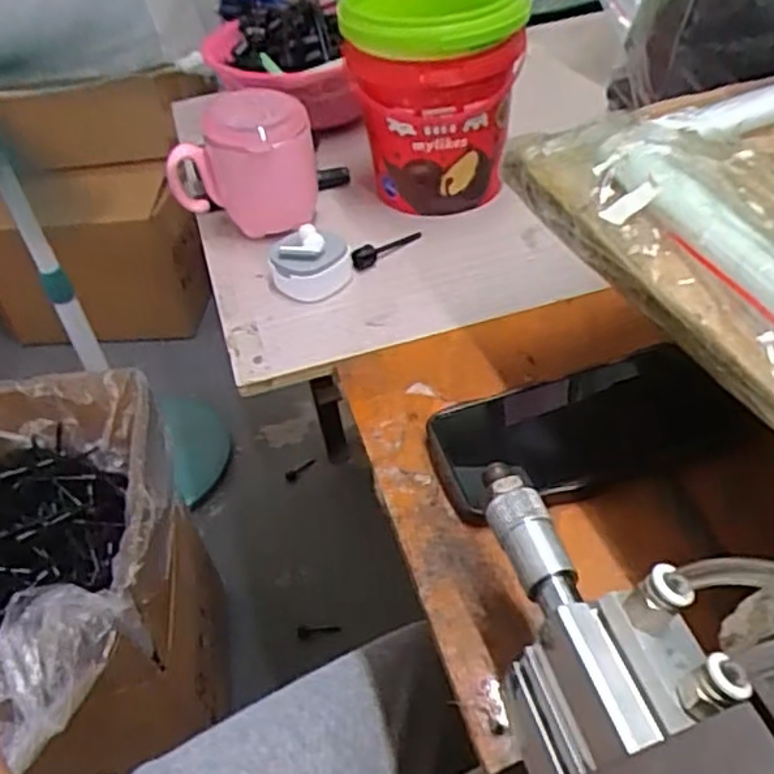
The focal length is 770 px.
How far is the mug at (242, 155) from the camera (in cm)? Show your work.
Edges: (166, 163), (316, 163)
Real size ≈ 11.8 cm
Size in the image = 316 - 166 = 150 px
Distance = focal length * real size / size in the image = 770 * 11.8 / 150 = 60.6 cm
